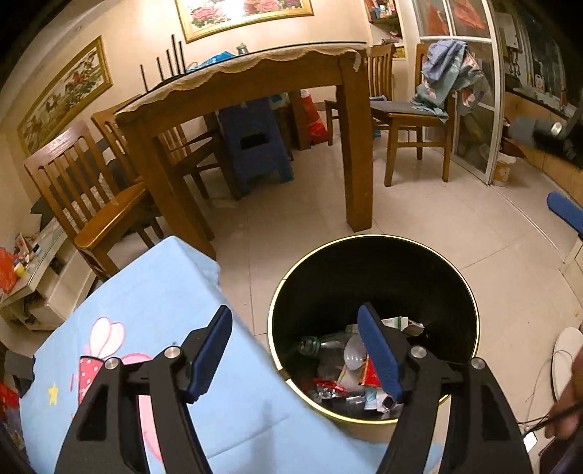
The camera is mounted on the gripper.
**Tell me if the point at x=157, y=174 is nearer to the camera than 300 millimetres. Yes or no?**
No

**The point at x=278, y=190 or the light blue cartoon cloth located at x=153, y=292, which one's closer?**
The light blue cartoon cloth located at x=153, y=292

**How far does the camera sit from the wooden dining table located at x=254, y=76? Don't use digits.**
Four hundred ninety-eight millimetres

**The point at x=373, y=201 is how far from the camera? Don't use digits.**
One thousand one hundred eighteen millimetres

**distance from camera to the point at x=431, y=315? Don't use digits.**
Two hundred eighty-eight millimetres

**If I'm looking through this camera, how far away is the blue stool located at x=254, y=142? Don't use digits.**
One thousand two hundred sixty-one millimetres

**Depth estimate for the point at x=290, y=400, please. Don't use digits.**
One hundred forty-nine millimetres

